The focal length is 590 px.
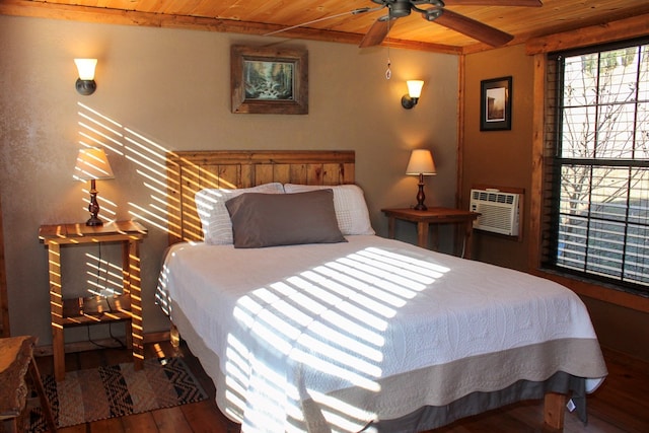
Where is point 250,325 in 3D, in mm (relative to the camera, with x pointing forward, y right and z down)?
(2299, -288, 425)

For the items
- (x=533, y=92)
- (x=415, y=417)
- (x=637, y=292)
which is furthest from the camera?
(x=533, y=92)

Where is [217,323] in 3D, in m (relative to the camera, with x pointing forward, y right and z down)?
(2.59, -0.47, 0.47)

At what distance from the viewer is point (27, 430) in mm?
2754

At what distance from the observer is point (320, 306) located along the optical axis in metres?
2.40

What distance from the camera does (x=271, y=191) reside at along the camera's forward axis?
13.6ft

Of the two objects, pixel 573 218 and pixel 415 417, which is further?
pixel 573 218

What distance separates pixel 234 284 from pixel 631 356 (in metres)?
2.64

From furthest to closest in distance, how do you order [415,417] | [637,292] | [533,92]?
[533,92]
[637,292]
[415,417]

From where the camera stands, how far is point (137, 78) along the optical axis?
389 centimetres

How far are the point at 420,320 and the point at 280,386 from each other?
0.62m

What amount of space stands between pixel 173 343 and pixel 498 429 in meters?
2.14

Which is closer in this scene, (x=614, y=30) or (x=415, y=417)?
(x=415, y=417)

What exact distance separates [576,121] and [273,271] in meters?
2.50

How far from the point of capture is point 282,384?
2.02 meters

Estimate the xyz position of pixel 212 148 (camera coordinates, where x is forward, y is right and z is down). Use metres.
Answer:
(4.15, -0.79, -0.48)

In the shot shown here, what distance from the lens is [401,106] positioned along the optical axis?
482 centimetres

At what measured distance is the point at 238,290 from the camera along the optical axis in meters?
2.68

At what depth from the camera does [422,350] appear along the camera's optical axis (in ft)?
7.43

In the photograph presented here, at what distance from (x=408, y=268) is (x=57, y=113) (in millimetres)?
2392

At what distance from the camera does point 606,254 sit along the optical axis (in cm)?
393

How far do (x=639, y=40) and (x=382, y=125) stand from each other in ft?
6.23
